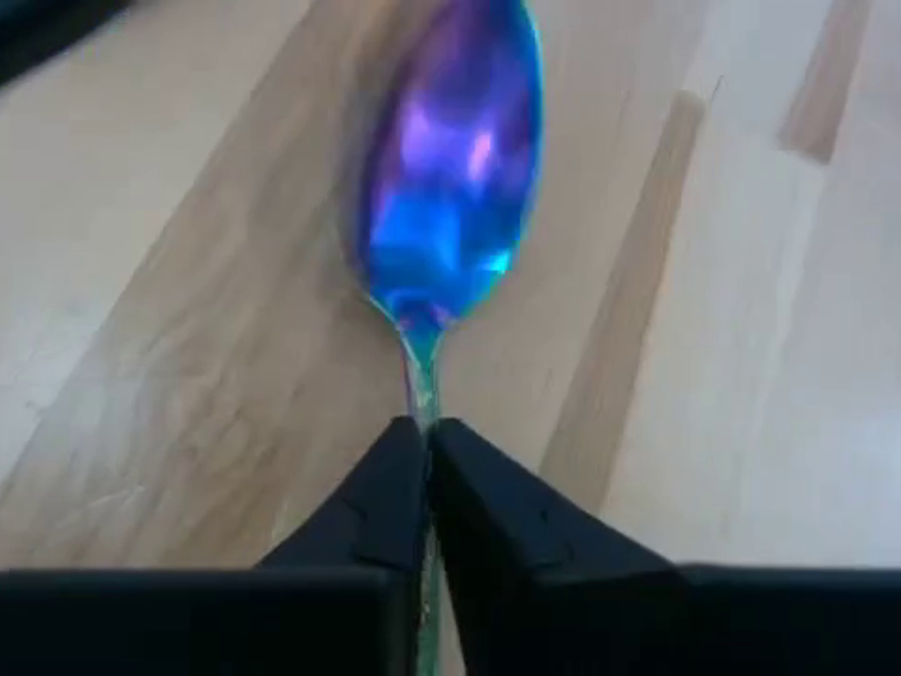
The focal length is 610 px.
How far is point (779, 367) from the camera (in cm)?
14.5
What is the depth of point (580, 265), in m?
0.142
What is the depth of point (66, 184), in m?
0.125
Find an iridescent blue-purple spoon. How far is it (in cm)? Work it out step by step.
Location: (453, 160)
Endpoints: (363, 182), (522, 231)
Apparent span = sqrt((522 - 363)^2 + (231 - 182)^2) = 166 px
Physical span ≈ 3.4 cm
Depth = focal length * physical span / apparent span = 610 * 3.4 / 166 = 12.5 cm
